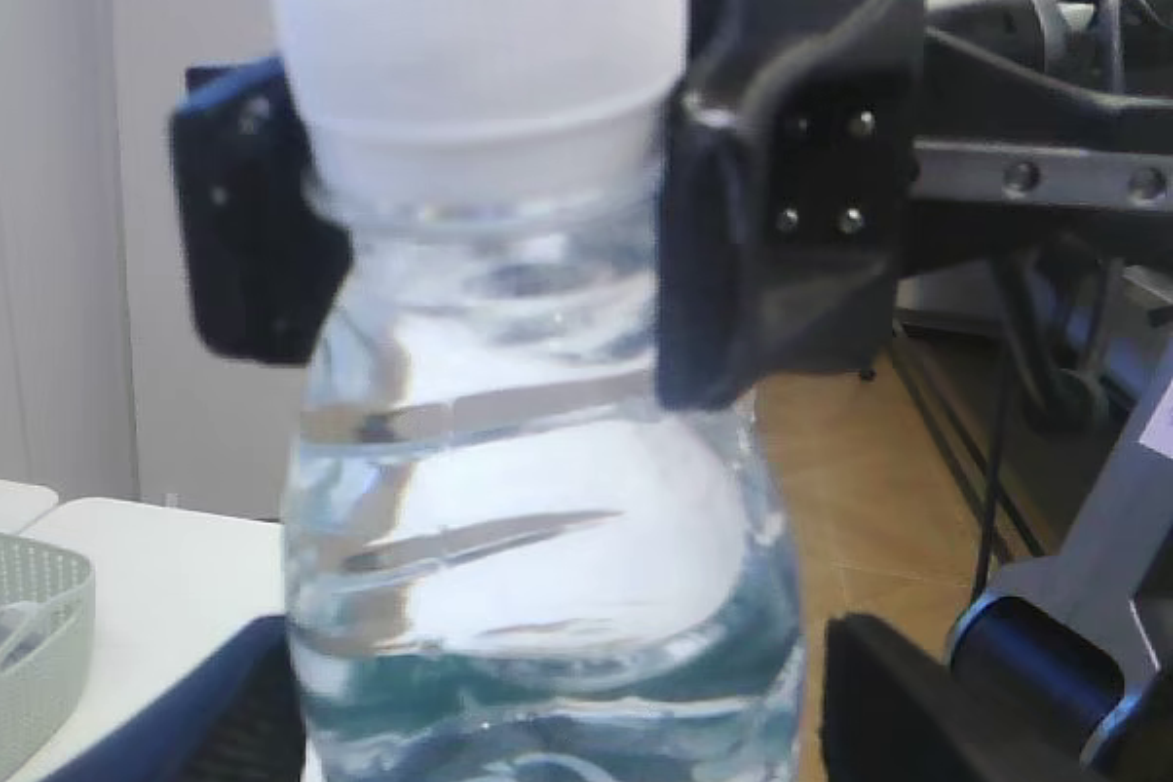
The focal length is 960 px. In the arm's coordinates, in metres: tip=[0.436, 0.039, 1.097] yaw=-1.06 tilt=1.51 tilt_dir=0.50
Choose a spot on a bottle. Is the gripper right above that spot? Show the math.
Bottle: at (546, 648)
Where the gripper would land: (568, 682)
Error right in the picture ≈ -0.005 m
Error up in the picture ≈ -0.018 m (measured parallel to the ground, though from here the point appears above the landing spot)
Picture right, in the arm's axes = (cos(yaw), sin(yaw)) = (cos(-1.06), sin(-1.06)) = (0.489, -0.872)
Picture up, in the arm's axes = (-sin(yaw), cos(yaw)) = (0.872, 0.489)
Move = error right · picture right + error up · picture up = -0.005 · (0.489, -0.872) + (-0.018) · (0.872, 0.489) = (-0.018, -0.004) m
Target = tip + move = (0.436, 0.039) + (-0.018, -0.004) = (0.418, 0.035) m
Length of the move = √((-0.018)² + (-0.004)²) = 0.018 m
Lined up (within 0.02 m)? 0.018 < 0.02, so yes
